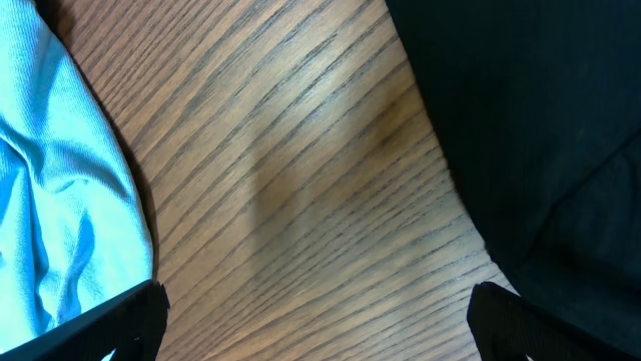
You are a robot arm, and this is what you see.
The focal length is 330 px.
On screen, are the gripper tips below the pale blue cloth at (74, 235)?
yes

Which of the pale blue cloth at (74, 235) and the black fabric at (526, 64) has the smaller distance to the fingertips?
the black fabric

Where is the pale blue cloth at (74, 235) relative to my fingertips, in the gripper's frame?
5.4 inches to the left; 1.3 inches down; 3.1 inches forward

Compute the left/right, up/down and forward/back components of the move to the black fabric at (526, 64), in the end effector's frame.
3.2 inches to the right; 2.3 inches up; 2.5 inches forward

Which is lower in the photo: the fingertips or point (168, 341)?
point (168, 341)

